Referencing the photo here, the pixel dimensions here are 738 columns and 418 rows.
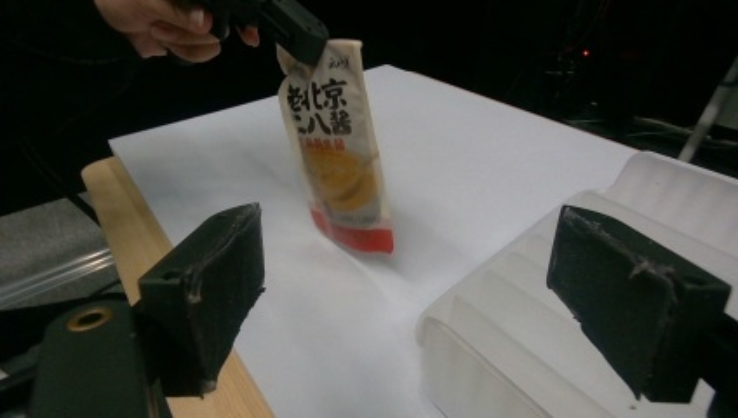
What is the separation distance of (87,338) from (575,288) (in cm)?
9.4

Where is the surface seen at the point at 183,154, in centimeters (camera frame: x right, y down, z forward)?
(-23.5, -6.9, 47.9)

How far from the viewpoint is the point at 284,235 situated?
0.353m

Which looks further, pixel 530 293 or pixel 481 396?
pixel 530 293

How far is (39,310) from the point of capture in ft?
1.307

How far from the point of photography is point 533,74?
1569 millimetres

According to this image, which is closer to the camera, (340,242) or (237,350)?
(237,350)

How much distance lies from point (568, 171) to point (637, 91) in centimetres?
172.5

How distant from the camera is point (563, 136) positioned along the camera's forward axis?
1.627 ft

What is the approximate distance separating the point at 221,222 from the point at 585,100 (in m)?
2.302

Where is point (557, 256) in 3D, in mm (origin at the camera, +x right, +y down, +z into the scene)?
(47, 12, 93)

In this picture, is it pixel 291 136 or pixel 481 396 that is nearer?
pixel 481 396

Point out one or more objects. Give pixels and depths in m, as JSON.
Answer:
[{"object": "sauce pouch", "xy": [338, 148], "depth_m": 0.259}]

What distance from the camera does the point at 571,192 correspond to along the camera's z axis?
39.6 centimetres

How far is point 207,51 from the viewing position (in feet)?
0.957

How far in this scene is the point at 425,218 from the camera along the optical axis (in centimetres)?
36.8

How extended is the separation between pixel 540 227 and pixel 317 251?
0.596 feet

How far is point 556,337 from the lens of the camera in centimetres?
21.3
